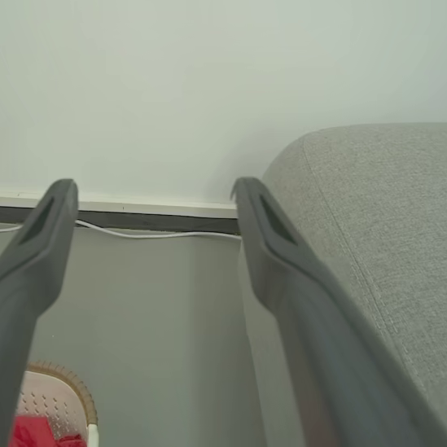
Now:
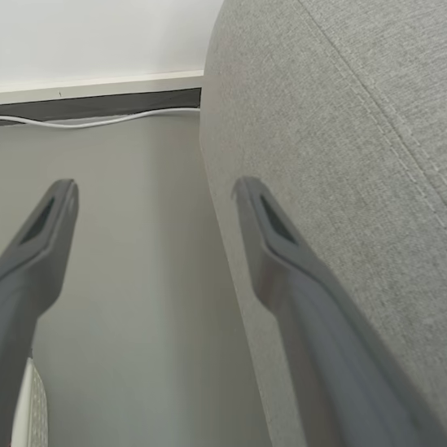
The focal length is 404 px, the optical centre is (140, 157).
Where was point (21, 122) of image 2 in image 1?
[86, 226]
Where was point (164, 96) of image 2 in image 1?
[207, 221]
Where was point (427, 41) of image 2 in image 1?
[399, 235]
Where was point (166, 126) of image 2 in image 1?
[208, 248]
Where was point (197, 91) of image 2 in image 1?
[237, 221]
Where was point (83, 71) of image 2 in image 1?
[145, 192]
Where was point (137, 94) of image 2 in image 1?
[186, 217]
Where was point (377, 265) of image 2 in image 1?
hidden
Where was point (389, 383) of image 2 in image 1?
on the gripper
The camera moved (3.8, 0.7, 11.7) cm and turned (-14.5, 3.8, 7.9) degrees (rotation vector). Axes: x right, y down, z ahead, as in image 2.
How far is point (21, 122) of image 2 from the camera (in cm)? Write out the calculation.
In image 1: (86, 226)
Lens distortion: small
With the camera's turn undone = (86, 226) rotated by (14.5, -3.8, -7.9) degrees = (62, 132)
Disparity in x = 62 - 21 = 41 px
Pixels from centre = 62 - 140 = -78 px
Depth = (focal length * move right - pixels from centre * move ahead) / disparity = (404 * 3.8 - (-78) * 11.7) / 41 = (1535.2 - (-912.6)) / 41 = 2447.8 / 41 = 59.7 cm
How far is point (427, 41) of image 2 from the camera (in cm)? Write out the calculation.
In image 1: (399, 235)
Lens distortion: too large to triangulate
Depth ≈ 16.7 cm
